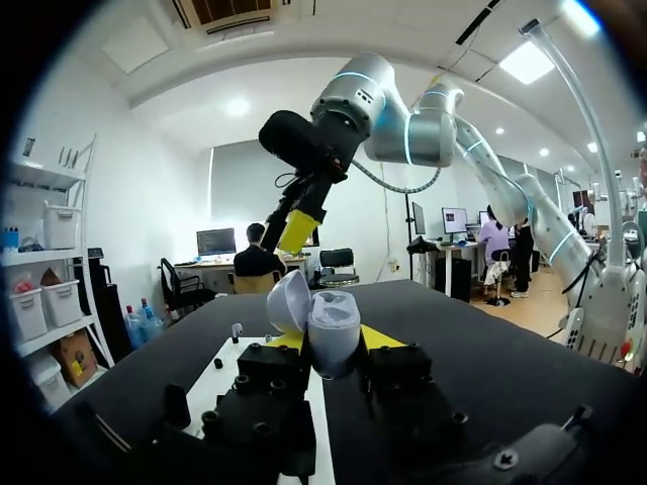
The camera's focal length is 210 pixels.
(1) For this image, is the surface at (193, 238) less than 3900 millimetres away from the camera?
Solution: Yep.
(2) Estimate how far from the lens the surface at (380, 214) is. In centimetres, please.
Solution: Approximately 298.8 centimetres.
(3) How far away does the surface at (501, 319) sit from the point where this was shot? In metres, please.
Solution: Approximately 0.281 metres.
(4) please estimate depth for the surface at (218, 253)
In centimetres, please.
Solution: Approximately 258.8 centimetres.
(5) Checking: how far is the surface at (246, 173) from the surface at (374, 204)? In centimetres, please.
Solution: Approximately 192.5 centimetres.
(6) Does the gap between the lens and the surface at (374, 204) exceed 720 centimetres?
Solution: Nope.
